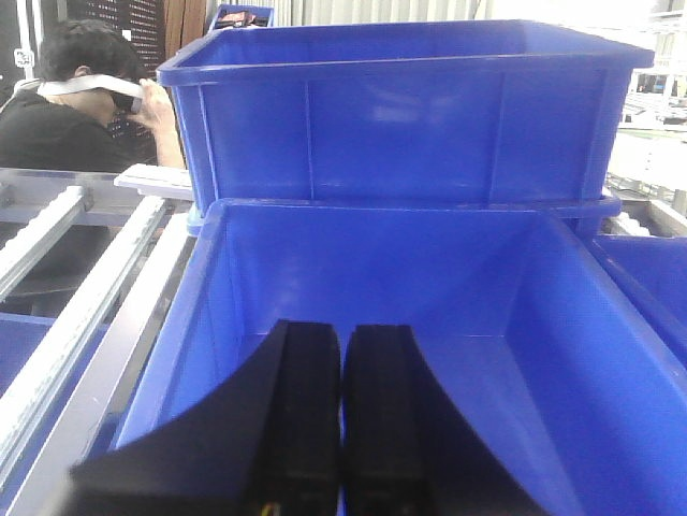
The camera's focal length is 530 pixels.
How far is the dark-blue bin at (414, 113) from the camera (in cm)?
51.8
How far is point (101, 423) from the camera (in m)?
0.46
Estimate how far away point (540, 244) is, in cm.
53.0
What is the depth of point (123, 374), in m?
0.53
